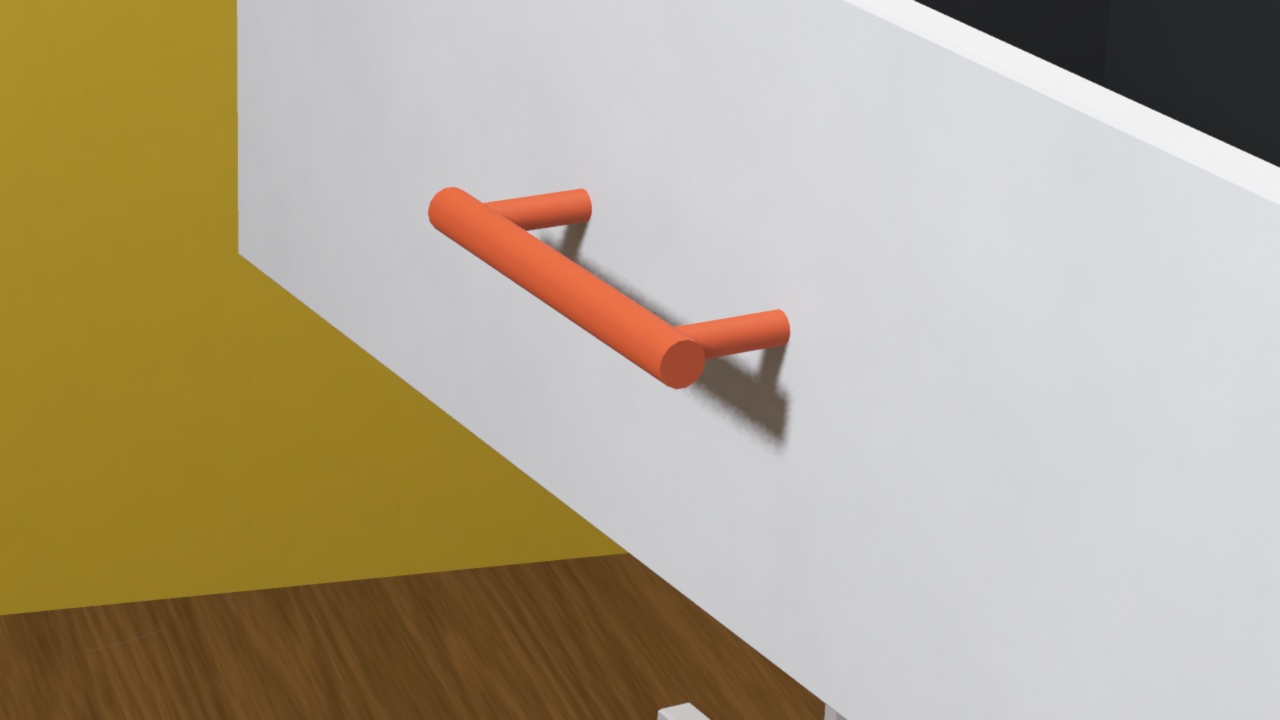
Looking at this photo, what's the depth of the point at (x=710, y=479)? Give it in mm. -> 802
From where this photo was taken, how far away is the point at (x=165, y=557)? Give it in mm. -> 1592
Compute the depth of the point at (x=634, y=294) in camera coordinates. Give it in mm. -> 820
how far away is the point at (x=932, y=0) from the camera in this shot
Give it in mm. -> 1103
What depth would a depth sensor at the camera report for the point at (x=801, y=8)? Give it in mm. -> 739
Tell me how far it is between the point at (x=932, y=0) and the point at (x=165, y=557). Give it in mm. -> 606
